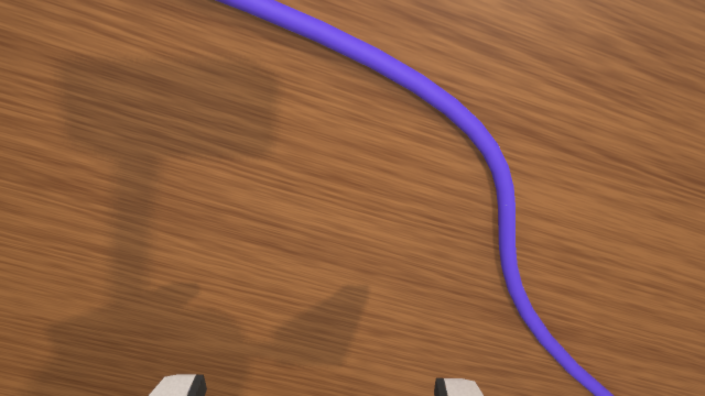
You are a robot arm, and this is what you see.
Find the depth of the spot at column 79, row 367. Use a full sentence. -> From the lens, the spot at column 79, row 367 is about 0.223 meters away.
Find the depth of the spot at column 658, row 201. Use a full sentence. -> From the lens, the spot at column 658, row 201 is about 0.170 meters away.
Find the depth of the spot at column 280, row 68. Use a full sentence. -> From the lens, the spot at column 280, row 68 is about 0.147 meters away.
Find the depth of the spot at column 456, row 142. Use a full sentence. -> From the lens, the spot at column 456, row 142 is about 0.160 meters away.
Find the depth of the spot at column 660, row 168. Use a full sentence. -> From the lens, the spot at column 660, row 168 is about 0.163 meters away.
